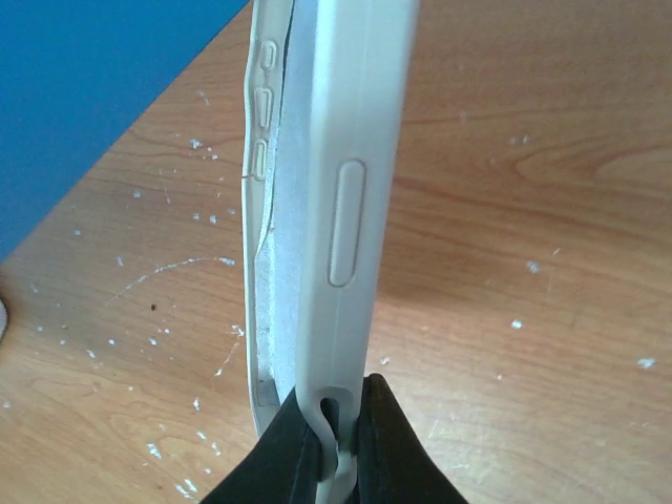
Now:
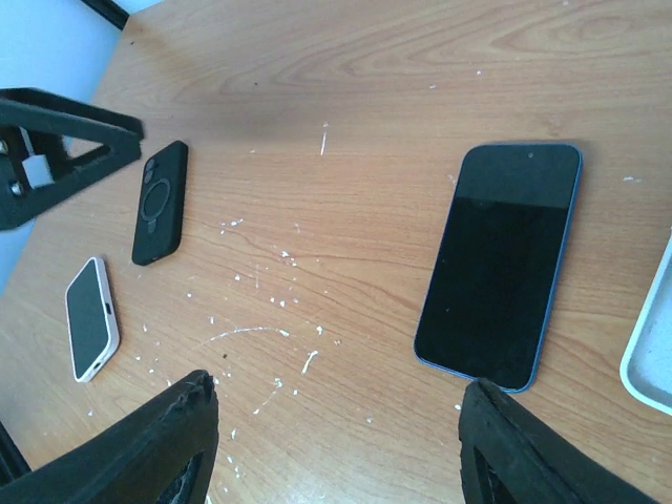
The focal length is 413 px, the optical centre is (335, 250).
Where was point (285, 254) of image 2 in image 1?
[196, 144]
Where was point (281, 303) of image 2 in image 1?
[212, 219]
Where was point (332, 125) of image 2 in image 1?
out of view
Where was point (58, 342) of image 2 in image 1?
out of view
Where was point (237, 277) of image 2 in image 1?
[137, 193]
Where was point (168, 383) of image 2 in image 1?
[91, 354]
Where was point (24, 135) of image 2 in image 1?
out of view
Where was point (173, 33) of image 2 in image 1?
out of view
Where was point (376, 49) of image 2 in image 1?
out of view
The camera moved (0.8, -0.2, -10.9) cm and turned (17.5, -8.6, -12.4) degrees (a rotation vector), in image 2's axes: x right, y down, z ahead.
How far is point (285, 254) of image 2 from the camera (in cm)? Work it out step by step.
In image 1: (196, 144)
Lens distortion: small
Corrected for the turn = (196, 144) rotated by (-17.5, 8.6, 12.4) degrees = (277, 254)
Disparity in x = 277 - 285 = -8 px, too small to triangulate
Estimated depth ~ 35.3 cm
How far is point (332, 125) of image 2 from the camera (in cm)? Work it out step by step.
In image 1: out of view, so can't triangulate
Estimated depth ~ 37.0 cm
